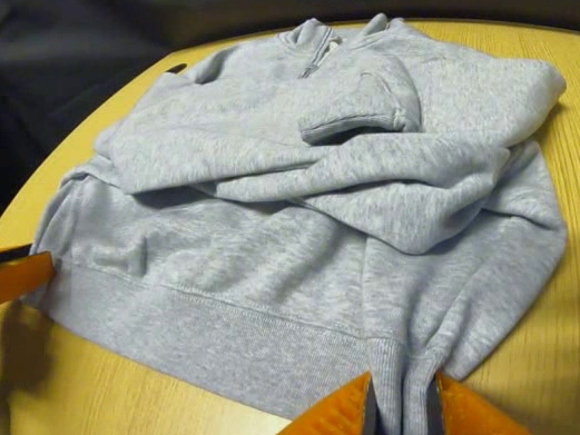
Determine whether pixel x=313, y=12 is positioned farther from the camera than pixel x=331, y=371. Write 1 for yes and 0 for no.
1
Pixel x=284, y=196 — depth, in centimeters?
around 20.8 cm
Identify the one closer to the camera: pixel x=431, y=264 or pixel x=227, y=32.
pixel x=431, y=264
What's the camera depth reading for pixel x=543, y=276, in centimeters?
around 14.1 cm
